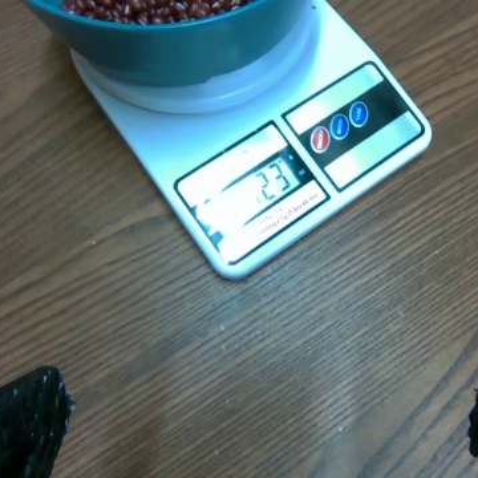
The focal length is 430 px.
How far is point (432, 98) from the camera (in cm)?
27.9
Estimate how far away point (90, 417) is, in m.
0.218
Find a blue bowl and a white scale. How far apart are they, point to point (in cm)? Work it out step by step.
Blue bowl: at (178, 53), depth ≈ 18.4 cm
White scale: at (264, 145), depth ≈ 24.2 cm
Difference across the image ≈ 4.4 cm
Depth difference = 24.2 - 18.4 = 5.8 cm
Total distance = √(difference across the image² + depth difference²) = √(4.4² + 5.8²) = 7.3 cm
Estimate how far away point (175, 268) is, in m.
0.241
